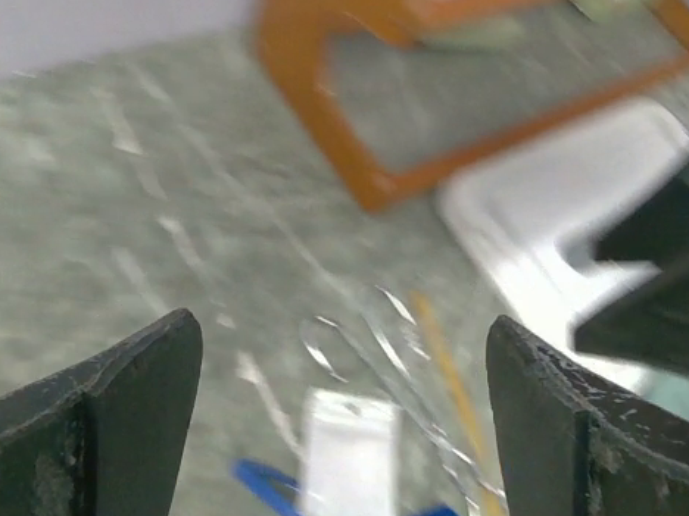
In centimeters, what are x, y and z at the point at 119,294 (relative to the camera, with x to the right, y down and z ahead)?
(-14.7, 2.4, 42.2)

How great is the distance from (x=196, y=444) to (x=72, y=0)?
32.5 centimetres

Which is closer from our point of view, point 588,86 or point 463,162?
point 463,162

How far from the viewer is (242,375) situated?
41.5 centimetres

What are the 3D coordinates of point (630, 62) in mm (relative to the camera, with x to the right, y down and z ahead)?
(304, -208, 658)

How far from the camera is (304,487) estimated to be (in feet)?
1.27

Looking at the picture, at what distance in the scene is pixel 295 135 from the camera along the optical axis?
1.687 ft

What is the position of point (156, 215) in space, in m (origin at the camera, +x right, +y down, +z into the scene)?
(-0.132, -0.030, 0.455)

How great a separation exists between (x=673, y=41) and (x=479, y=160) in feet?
1.16

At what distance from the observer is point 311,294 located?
45.3 cm

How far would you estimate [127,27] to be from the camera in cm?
50.4

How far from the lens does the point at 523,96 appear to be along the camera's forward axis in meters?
0.60

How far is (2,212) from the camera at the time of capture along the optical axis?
0.43 m

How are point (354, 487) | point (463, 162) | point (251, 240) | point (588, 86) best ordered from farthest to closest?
point (588, 86)
point (463, 162)
point (251, 240)
point (354, 487)

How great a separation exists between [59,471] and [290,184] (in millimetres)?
419

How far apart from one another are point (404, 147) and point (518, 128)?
0.348 ft

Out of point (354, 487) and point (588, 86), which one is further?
point (588, 86)

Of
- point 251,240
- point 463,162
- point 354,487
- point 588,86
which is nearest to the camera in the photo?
point 354,487

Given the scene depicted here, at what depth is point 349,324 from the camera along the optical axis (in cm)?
44.9

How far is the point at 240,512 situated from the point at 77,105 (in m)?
0.32

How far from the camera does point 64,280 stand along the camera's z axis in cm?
41.9

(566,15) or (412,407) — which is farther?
(566,15)

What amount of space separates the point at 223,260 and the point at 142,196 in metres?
0.08
